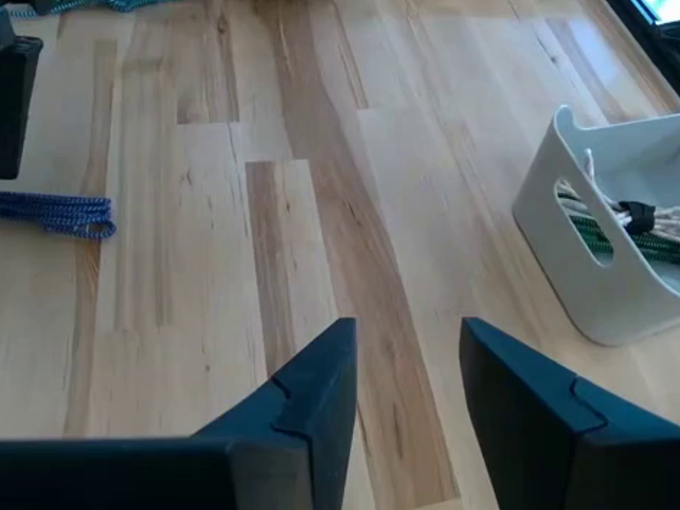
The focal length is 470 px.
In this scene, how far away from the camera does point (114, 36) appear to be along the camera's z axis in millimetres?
385

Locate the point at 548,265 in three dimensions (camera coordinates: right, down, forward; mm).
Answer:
(139, 7, 301)

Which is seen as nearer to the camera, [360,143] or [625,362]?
[625,362]

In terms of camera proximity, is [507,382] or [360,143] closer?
[507,382]

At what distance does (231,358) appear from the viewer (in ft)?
0.853

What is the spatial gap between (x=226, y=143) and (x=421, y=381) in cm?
21.2

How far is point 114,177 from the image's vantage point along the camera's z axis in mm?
314

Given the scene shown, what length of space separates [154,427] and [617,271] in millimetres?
253

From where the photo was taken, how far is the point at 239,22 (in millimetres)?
411

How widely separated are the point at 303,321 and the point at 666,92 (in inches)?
16.33

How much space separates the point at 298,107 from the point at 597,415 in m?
0.341

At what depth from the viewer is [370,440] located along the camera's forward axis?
24.5cm

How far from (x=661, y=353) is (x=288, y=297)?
240 millimetres

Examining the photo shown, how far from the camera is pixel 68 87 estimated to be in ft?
1.156

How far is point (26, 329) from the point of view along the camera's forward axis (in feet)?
0.847

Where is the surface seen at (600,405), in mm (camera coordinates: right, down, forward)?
(36, 21, 62)

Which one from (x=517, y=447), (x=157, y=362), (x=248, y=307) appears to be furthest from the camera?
(x=248, y=307)

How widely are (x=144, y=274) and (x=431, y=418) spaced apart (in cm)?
18.5

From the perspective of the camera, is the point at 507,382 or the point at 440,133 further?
the point at 440,133

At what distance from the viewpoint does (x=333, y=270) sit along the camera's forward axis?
0.964ft

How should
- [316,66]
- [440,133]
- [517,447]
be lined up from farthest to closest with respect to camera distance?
[316,66], [440,133], [517,447]

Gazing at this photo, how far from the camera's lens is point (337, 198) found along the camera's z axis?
0.323m

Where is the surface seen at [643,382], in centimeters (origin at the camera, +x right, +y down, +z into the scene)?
(18.7, 7.9, 27.4)
